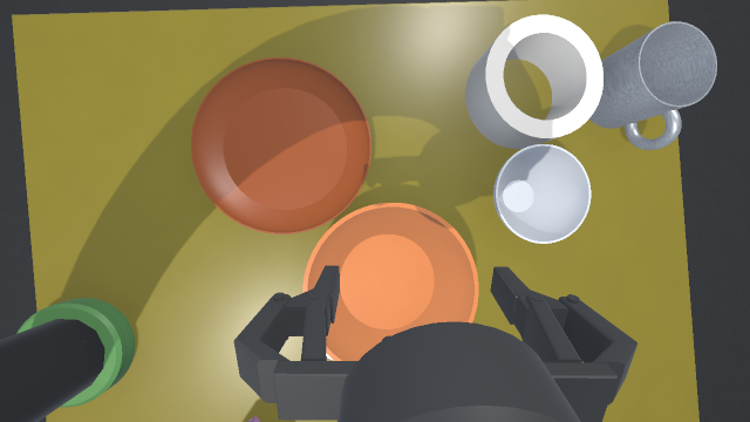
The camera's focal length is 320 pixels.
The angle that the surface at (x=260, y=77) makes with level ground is 28 degrees.
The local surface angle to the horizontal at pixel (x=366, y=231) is 51 degrees.
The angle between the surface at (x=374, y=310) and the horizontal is 0 degrees.
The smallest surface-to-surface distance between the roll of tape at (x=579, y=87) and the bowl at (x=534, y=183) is 0.004 m.
